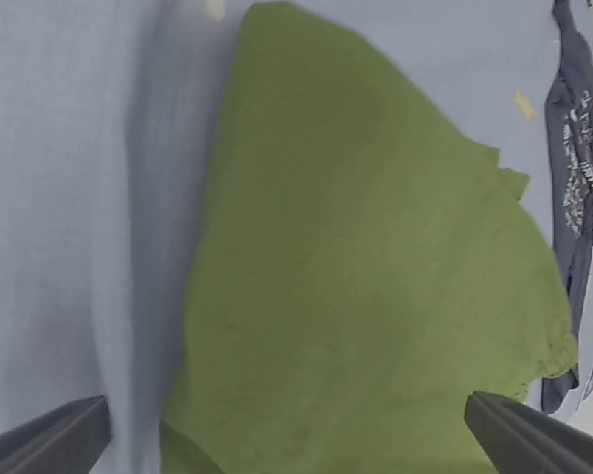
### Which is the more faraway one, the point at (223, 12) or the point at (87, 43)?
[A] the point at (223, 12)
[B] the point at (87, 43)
A

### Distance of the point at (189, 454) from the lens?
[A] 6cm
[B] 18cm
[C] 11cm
C

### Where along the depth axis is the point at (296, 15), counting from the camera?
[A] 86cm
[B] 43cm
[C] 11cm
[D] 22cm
C

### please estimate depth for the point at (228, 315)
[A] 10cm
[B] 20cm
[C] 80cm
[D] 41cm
A

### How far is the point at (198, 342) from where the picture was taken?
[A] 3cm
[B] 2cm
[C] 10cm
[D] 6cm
C

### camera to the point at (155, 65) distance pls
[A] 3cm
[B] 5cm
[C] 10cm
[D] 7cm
C

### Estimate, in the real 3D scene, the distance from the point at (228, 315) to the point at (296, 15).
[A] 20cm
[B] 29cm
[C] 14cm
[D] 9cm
D

